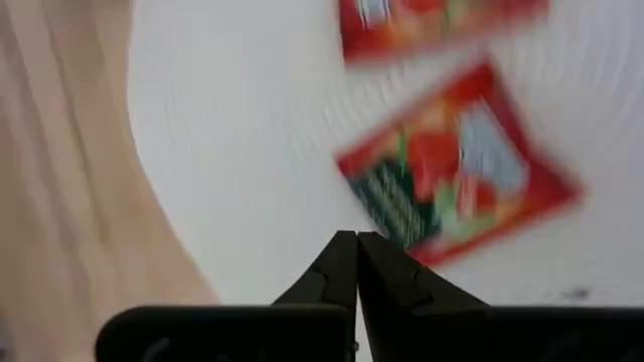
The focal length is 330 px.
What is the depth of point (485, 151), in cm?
12.6
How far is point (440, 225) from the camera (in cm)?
13.8
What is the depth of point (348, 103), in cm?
14.6
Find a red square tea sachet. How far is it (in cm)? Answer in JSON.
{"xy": [450, 179], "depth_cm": 13.3}
